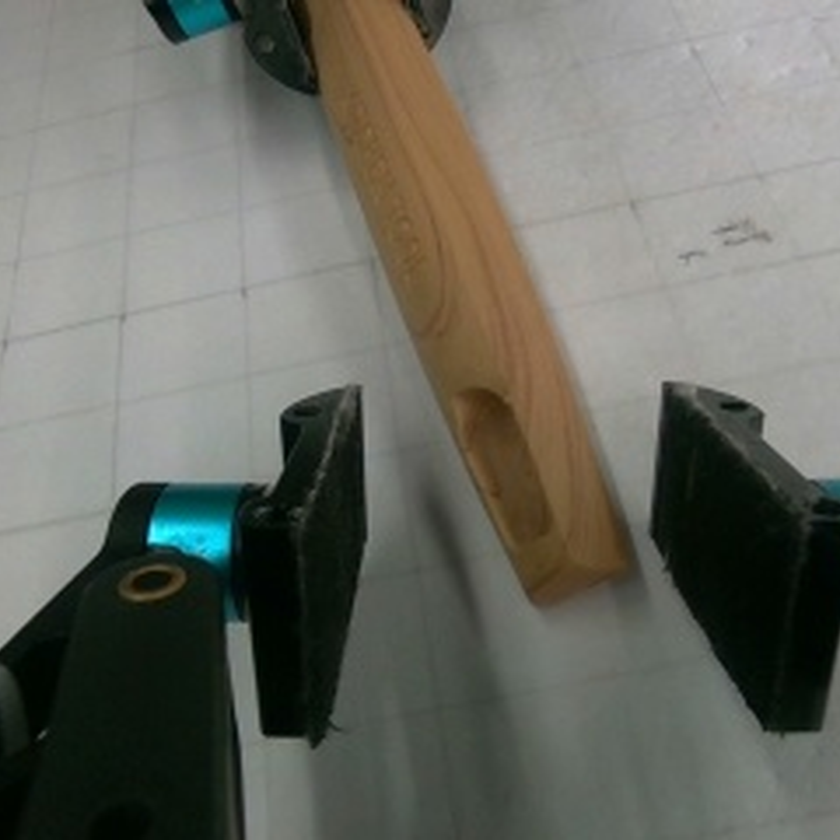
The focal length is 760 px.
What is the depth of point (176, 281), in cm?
14.4
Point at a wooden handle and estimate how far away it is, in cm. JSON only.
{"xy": [432, 208], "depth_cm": 11.6}
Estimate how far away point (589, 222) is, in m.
0.136
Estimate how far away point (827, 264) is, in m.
0.124
